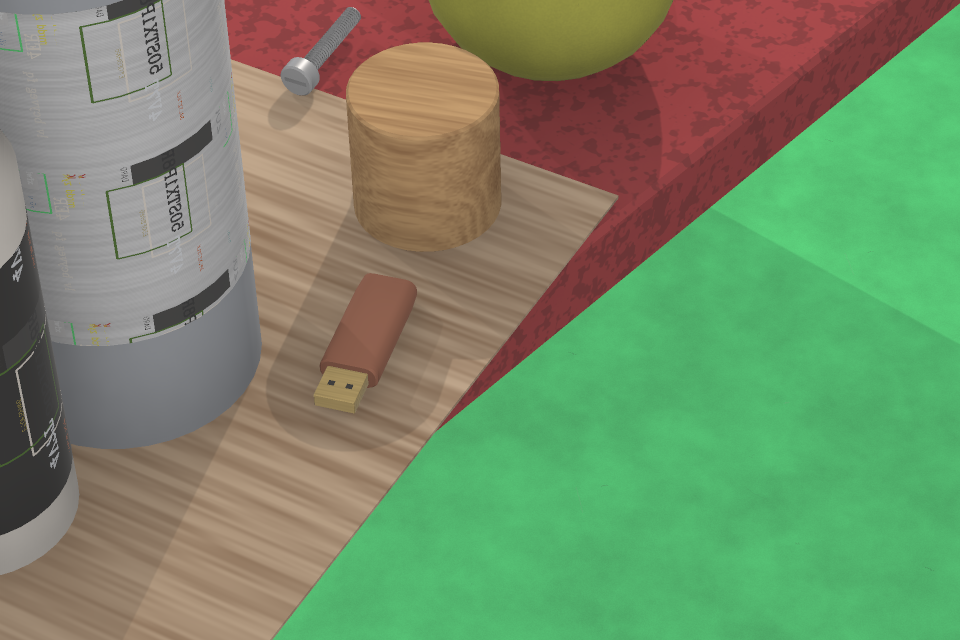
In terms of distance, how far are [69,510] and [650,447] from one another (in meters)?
1.112

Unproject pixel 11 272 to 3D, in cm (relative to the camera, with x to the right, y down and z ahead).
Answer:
(-11.3, -1.1, 63.1)

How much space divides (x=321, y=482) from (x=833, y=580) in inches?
40.68

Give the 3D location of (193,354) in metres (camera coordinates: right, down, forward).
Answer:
(-0.077, 0.009, 0.707)

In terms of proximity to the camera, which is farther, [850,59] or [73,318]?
[850,59]

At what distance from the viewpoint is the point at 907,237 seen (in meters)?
1.933

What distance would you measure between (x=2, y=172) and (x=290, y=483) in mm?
136

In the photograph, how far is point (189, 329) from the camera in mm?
700

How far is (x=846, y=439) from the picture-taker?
1.788 metres

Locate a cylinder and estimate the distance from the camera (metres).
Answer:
(424, 146), 0.746 metres

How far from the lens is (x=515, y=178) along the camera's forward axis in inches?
31.43

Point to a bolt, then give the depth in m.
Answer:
[307, 67], 0.822 m

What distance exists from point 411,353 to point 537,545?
39.06 inches

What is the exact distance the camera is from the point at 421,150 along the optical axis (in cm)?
74.7

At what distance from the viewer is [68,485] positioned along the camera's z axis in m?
0.694

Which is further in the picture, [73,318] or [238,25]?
[238,25]

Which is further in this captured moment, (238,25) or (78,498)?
(238,25)

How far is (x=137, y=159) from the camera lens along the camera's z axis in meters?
0.653

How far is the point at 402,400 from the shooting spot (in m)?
0.732
